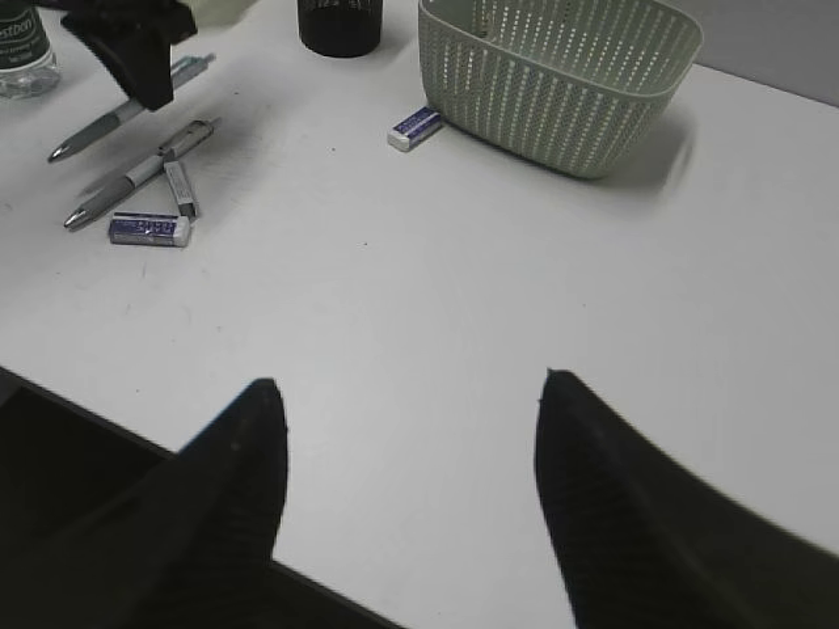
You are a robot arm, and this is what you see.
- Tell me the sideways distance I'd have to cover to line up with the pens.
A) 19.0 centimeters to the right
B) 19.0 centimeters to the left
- B
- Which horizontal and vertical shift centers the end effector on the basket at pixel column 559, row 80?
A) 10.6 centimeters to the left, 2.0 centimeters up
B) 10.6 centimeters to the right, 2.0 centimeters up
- B
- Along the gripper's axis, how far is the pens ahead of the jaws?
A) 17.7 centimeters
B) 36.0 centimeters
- B
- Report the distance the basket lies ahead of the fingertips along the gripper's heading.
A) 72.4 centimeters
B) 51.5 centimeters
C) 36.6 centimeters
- C
